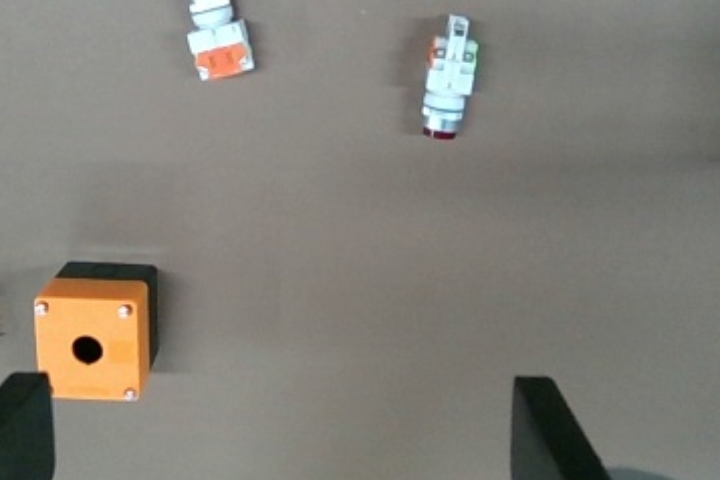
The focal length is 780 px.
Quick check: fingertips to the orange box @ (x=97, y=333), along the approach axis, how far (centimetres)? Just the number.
36.5
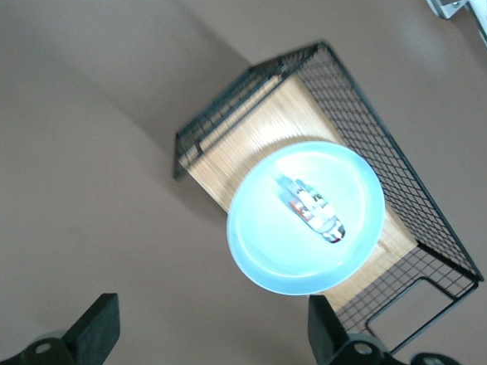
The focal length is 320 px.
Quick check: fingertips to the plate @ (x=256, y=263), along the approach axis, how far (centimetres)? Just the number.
21.8
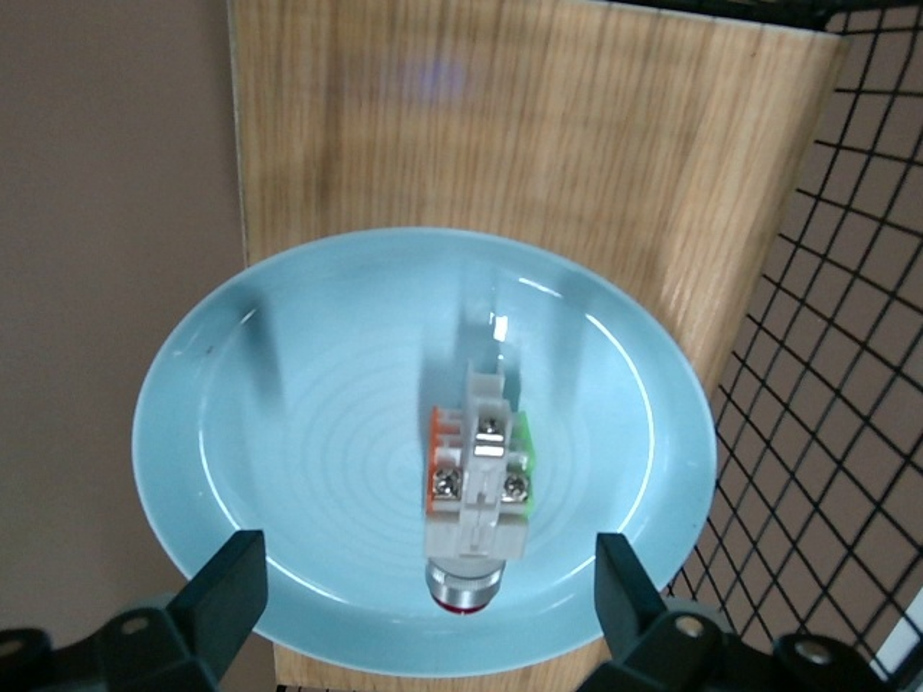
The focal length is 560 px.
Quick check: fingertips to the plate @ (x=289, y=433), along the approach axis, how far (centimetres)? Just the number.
3.0
